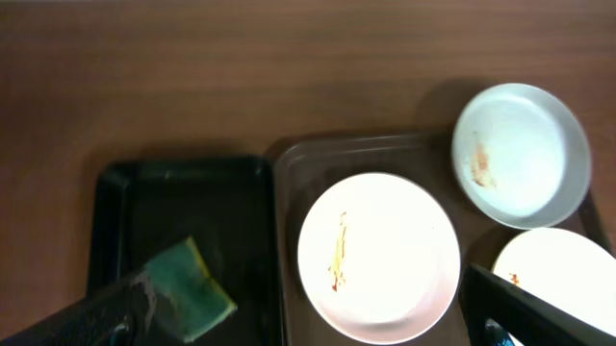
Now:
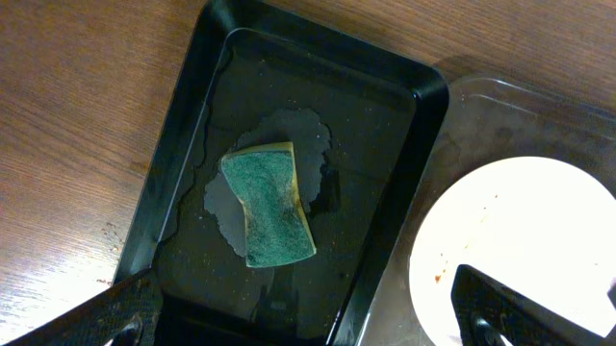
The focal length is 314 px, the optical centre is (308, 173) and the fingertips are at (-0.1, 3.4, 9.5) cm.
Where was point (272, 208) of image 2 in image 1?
[188, 288]
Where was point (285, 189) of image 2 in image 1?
[193, 270]
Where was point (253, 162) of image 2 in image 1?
[163, 261]
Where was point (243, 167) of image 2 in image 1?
[157, 267]
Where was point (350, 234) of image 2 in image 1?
[258, 282]
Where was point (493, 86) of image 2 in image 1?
[305, 147]
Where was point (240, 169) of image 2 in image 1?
[154, 269]
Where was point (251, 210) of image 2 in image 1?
[174, 298]
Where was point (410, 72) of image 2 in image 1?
[245, 164]
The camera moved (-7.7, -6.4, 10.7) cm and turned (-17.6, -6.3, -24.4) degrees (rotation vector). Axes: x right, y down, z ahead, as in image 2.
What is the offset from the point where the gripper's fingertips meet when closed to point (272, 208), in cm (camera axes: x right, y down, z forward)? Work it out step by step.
Match in image 1: (188, 288)
Lens distortion: small
Corrected for the turn = (188, 288) rotated by (17.6, 6.3, 24.4) degrees = (215, 140)
Parallax in y = 140 - 208 = -68 px
Pixels from centre = 140 - 173 = -33 px
Depth = (focal length · move down - pixels from centre · move ahead) / parallax = (314 · (-6.4) - (-33) · 10.7) / (-68) = (-2009.6 - (-353.1)) / (-68) = -1656.5 / (-68) = 24.4 cm
Right of the camera = (x - centre x) · depth / focal length = (272 - 308) · 24.4 / 314 = -2.8 cm
Down from the camera = (y - centre y) · depth / focal length = (208 - 173) · 24.4 / 314 = 2.7 cm
From the fingertips = (right, down, depth) - fingertips = (-2.8, 2.7, 24.4) - (-0.1, 3.4, 9.5) = (-2.7, -0.7, 14.9) cm
Would the fingertips close on that exact spot? no
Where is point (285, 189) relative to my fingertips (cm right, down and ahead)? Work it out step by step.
Match in image 1: (193, 270)
Lens distortion: small
Corrected for the turn = (193, 270) rotated by (17.6, 6.3, 24.4) degrees = (224, 126)
Parallax in y = 126 - 189 = -63 px
Pixels from centre = 126 - 173 = -47 px
Depth = (focal length · move down - pixels from centre · move ahead) / parallax = (314 · (-6.4) - (-47) · 10.7) / (-63) = (-2009.6 - (-502.9)) / (-63) = -1506.7 / (-63) = 23.9 cm
Right of the camera = (x - centre x) · depth / focal length = (285 - 308) · 23.9 / 314 = -1.8 cm
Down from the camera = (y - centre y) · depth / focal length = (189 - 173) · 23.9 / 314 = 1.2 cm
From the fingertips = (right, down, depth) - fingertips = (-1.8, 1.2, 23.9) - (-0.1, 3.4, 9.5) = (-1.7, -2.2, 14.4) cm
Would the fingertips close on that exact spot? no
